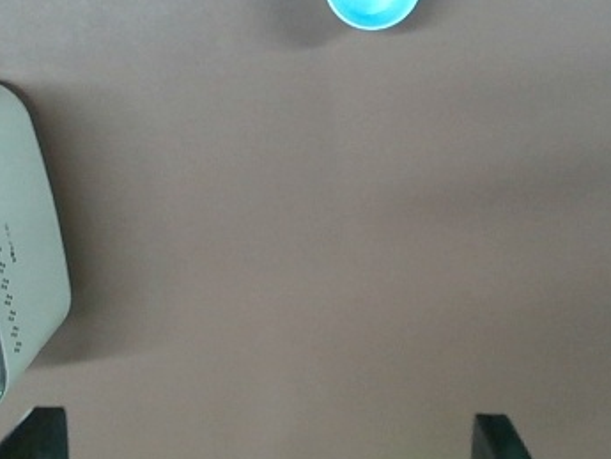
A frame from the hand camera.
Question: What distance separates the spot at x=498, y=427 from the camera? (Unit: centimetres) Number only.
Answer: 14.3

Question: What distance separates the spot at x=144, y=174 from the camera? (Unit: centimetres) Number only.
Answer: 65.0

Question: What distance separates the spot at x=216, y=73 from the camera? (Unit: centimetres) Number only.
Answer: 62.4

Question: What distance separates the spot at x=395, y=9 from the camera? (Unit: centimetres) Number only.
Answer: 56.2

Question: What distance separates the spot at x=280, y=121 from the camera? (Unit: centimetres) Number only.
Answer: 63.7

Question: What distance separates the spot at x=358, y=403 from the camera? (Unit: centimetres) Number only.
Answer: 72.0

